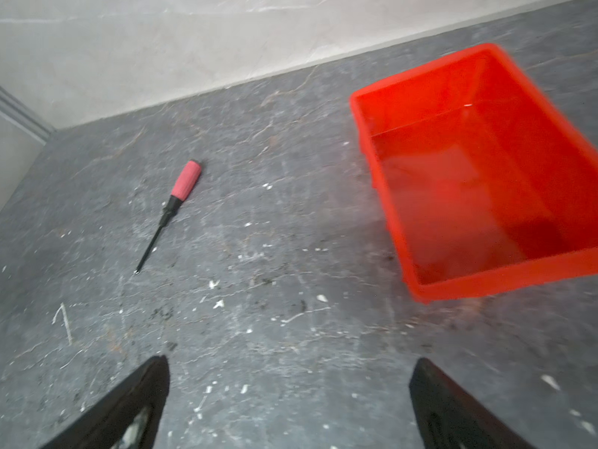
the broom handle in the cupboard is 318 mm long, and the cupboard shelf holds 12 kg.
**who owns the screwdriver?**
can't tell from the photo

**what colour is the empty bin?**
bright red-orange

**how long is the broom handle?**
318 mm

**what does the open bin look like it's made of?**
it looks like it's made of plastic.

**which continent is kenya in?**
kenya is in africa.

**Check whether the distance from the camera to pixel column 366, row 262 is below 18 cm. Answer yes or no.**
No

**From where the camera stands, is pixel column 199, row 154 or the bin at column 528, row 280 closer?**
bin at column 528, row 280

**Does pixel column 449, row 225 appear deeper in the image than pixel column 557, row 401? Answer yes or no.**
Yes

